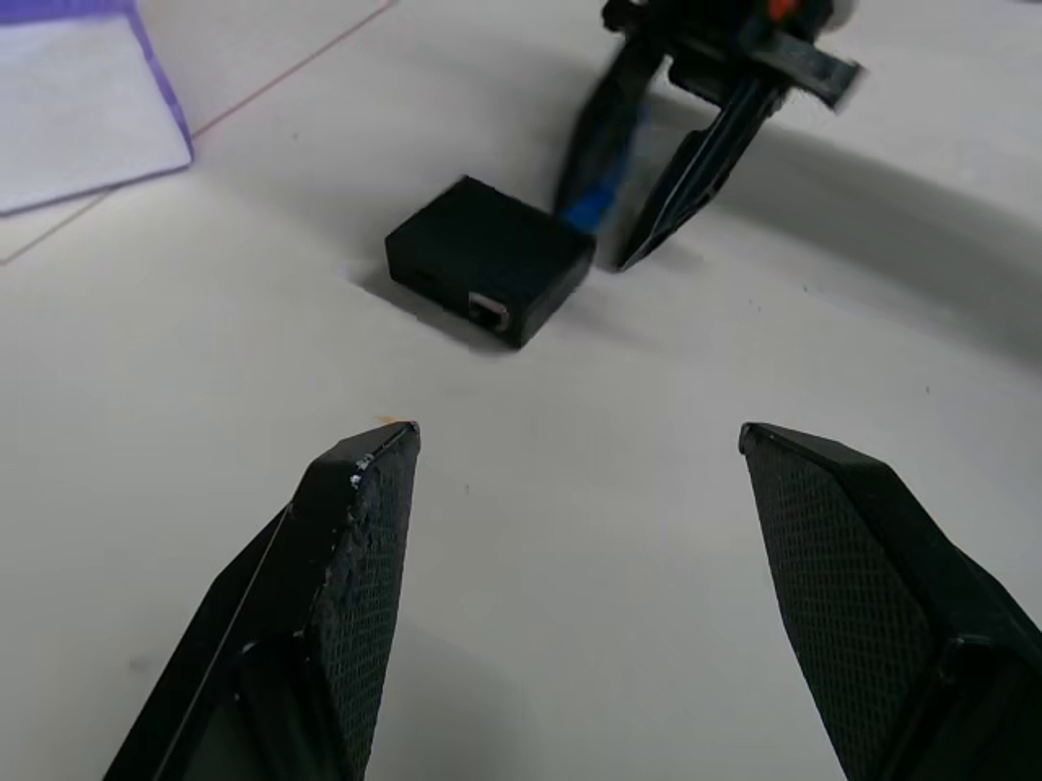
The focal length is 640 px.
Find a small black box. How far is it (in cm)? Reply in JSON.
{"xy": [482, 253], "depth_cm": 20.4}
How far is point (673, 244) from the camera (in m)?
0.231
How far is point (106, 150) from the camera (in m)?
0.223
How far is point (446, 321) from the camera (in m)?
0.208
